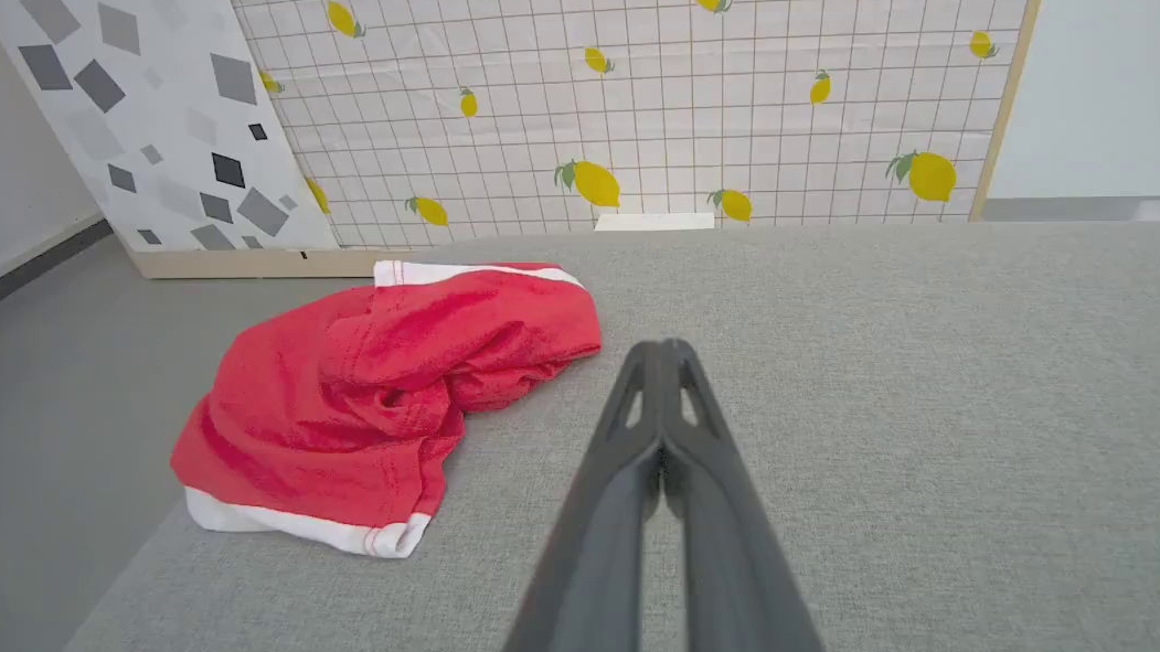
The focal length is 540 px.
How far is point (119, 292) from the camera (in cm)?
121.9
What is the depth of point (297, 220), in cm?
109.1
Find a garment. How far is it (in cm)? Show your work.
Pixel: (379, 394)
Opposite edges: (242, 533), (491, 265)
Apparent size = √((491 - 242)² + (533 - 265)²) = 366 px
Physical size ≈ 19.3 cm
Depth = focal length · physical size / apparent size = 540 · 19.3 / 366 = 28.5 cm
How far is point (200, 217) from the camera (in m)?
1.110
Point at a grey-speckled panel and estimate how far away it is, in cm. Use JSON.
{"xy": [124, 84], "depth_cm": 94.3}
